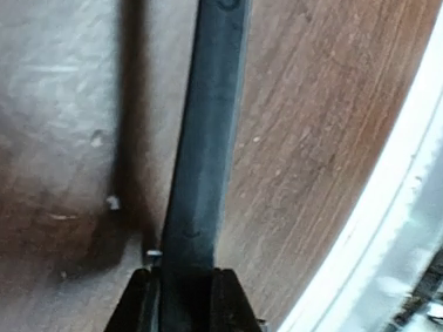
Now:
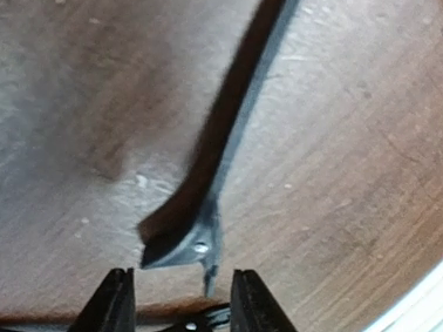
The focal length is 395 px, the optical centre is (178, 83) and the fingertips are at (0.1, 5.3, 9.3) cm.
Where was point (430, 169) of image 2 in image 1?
[365, 72]
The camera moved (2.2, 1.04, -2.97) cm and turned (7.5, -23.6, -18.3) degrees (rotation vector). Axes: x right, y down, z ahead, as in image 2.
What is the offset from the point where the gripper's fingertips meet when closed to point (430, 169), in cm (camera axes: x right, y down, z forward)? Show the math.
Same point in image 1: (365, 72)
Lens distortion: too large to triangulate
Estimated depth ≈ 13.4 cm
Right of the camera ≈ 10.1 cm
Down from the camera ≈ 3.4 cm
From the fingertips = (right, down, depth) − fingertips = (10.1, 3.4, 13.4) − (0.1, 5.3, 9.3) = (10.0, -1.9, 4.1) cm
If I closed now, would that point be between the fingertips? no
